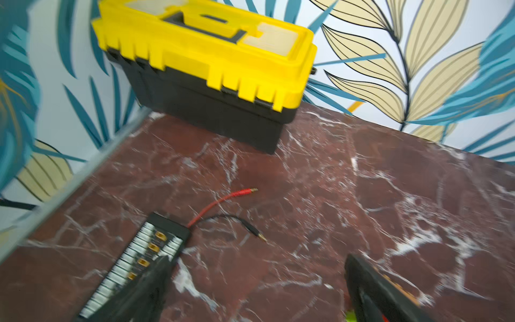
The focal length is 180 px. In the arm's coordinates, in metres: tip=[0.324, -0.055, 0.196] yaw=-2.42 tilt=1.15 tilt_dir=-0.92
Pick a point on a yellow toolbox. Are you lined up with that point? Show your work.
Yellow toolbox: at (209, 55)
Where the gripper would land, going straight down: (236, 295)
Gap right in the picture ≈ -0.065 m
Gap up in the picture ≈ 0.254 m
Picture right, in the arm's axes = (cos(yaw), sin(yaw)) = (cos(-2.42), sin(-2.42)) = (-0.751, -0.661)
Picture up, in the arm's axes = (-sin(yaw), cos(yaw)) = (0.661, -0.751)
Move = gap right × picture right + gap up × picture up = -0.065 × (-0.751, -0.661) + 0.254 × (0.661, -0.751) = (0.217, -0.148) m
New position = tip + move = (0.324, -0.055) + (0.217, -0.148) = (0.541, -0.203) m
Distance to move = √(0.217² + (-0.148)²) = 0.263 m
Lined up (within 0.02 m)? 0.263 ≥ 0.02, so no
